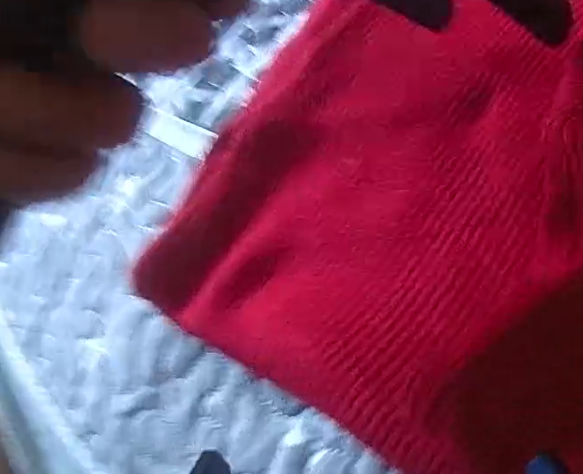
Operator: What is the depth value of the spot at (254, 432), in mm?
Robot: 199 millimetres.
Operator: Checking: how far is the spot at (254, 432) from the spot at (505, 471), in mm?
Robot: 100 millimetres.
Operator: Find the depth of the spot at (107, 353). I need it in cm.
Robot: 25.6 centimetres.
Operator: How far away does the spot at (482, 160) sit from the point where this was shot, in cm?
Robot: 18.8 centimetres.
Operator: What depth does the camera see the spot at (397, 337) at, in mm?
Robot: 168 millimetres.
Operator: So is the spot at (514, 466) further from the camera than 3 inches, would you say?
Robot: Yes.
